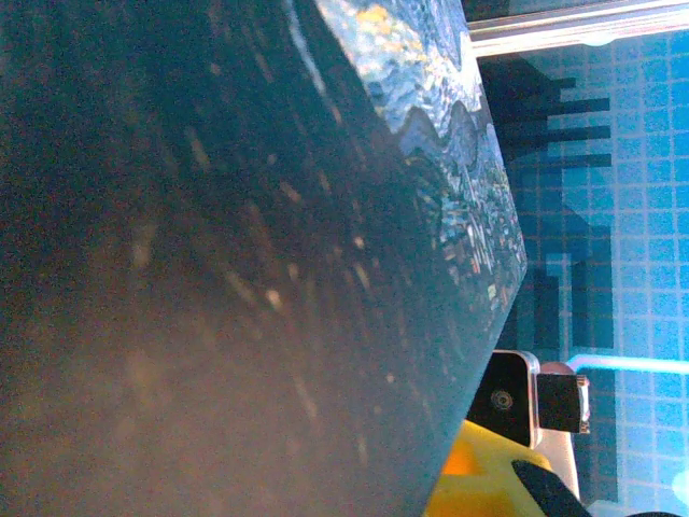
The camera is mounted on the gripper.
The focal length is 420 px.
- 3D distance between the point at 590,72 and the point at 652,495 (meters): 0.602
- the point at 605,430 camera distance (meters): 0.570
- range to the point at 521,121 (meters): 0.656
